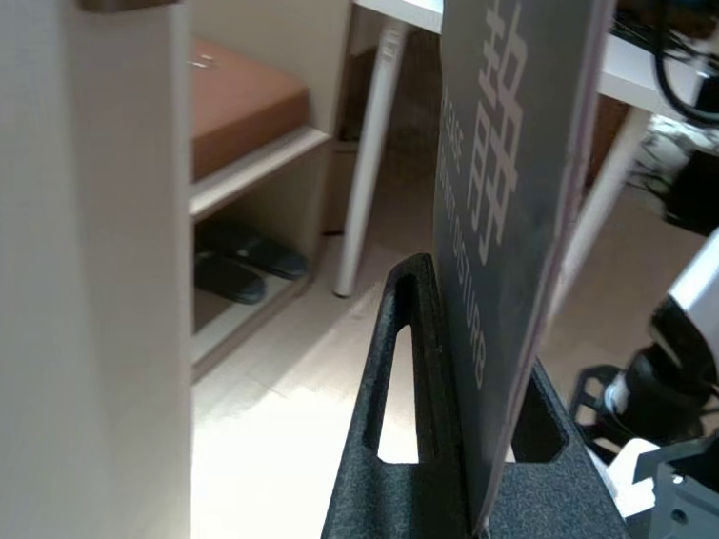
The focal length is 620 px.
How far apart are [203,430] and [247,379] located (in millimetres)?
154

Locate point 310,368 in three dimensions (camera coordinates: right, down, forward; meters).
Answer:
(-0.106, 0.217, 1.347)

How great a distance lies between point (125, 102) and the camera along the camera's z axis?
18.96 inches

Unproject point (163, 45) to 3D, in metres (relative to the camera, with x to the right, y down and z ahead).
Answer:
(-0.149, -0.169, 0.486)

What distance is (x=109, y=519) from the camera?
0.746m

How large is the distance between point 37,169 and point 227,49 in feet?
3.104

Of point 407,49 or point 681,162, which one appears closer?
point 407,49

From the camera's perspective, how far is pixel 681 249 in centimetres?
203.4

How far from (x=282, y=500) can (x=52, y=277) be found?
28.63 inches

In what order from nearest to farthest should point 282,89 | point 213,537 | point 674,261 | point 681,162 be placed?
point 213,537, point 282,89, point 674,261, point 681,162

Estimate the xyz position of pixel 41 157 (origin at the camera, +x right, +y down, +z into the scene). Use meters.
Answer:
(-0.222, -0.077, 0.445)

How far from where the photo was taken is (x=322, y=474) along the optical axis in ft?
3.781

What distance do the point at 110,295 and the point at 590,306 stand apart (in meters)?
1.421

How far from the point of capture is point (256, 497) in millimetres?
1092

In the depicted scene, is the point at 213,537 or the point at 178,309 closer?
the point at 178,309

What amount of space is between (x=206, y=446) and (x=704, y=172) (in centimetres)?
199.0

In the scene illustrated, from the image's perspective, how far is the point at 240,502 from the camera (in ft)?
3.545

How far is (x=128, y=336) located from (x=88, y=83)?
26.5 centimetres

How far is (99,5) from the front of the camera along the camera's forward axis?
410 millimetres

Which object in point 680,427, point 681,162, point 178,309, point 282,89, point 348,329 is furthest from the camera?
point 681,162

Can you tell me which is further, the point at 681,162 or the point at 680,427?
the point at 681,162

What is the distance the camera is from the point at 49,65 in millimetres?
418

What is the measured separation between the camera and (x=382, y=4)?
1090 millimetres
